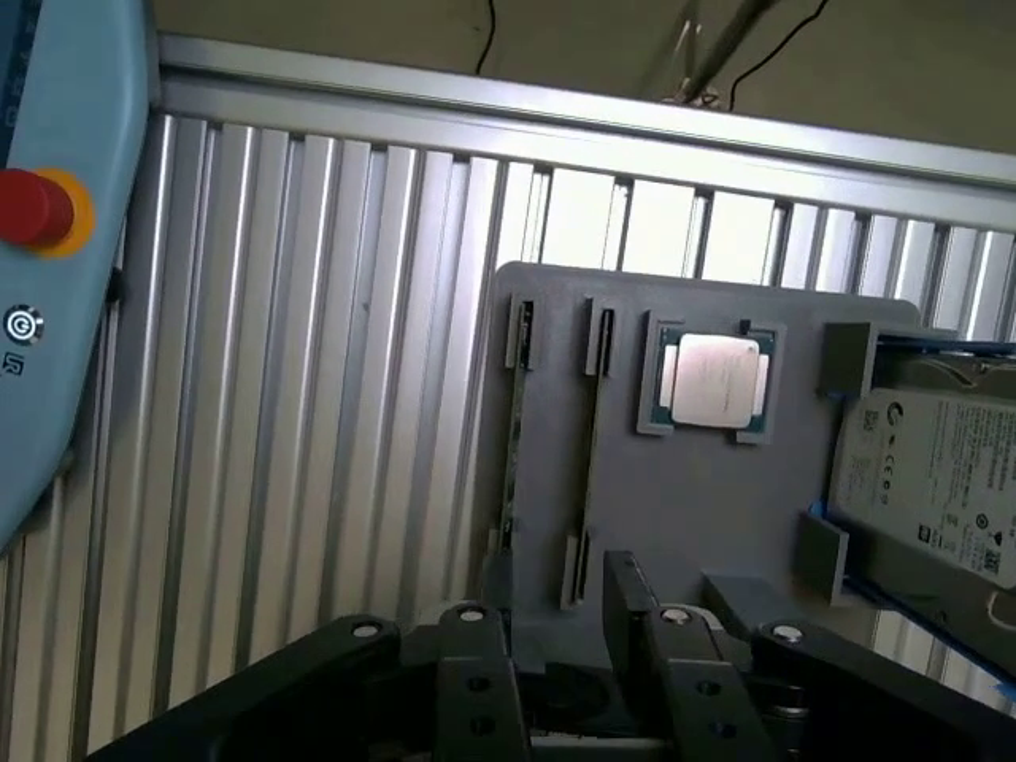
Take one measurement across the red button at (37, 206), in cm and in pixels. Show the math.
Physical size ≈ 2.7 cm
Edges: (37, 175), (37, 245)
Size in the image = 245 − 175 = 70 px
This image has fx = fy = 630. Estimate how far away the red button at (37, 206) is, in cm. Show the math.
Distance = focal length × physical size / size in the image = 630 × 2.7 / 70 = 24.3 cm
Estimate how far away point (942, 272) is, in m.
0.308
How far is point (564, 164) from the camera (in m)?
0.302
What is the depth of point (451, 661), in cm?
9.1
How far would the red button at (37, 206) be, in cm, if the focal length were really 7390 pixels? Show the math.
Distance = focal length × physical size / size in the image = 7390 × 2.7 / 70 = 285.0 cm
